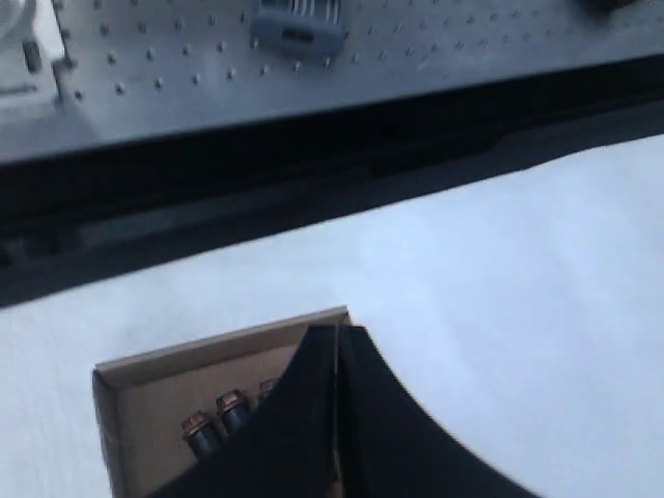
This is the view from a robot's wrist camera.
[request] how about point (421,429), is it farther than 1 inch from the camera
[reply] yep
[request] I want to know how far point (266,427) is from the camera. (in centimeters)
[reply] 7.5 centimeters
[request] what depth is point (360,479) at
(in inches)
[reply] 2.6 inches
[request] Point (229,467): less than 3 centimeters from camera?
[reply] nope
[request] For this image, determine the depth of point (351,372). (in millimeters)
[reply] 93 millimeters
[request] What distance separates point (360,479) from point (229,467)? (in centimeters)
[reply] 1.7 centimeters
